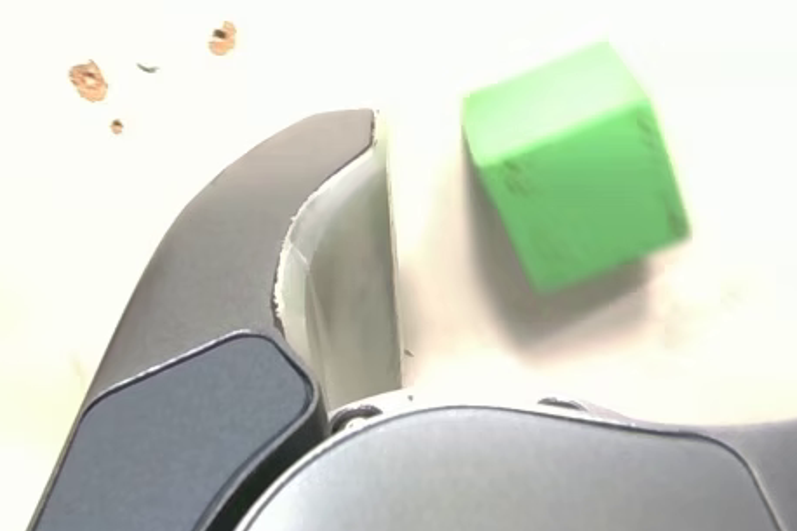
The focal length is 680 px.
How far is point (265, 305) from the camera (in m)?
0.08
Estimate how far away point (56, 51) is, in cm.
17.8
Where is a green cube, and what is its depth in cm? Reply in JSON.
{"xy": [566, 147], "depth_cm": 14.9}
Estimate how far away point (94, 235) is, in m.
0.21
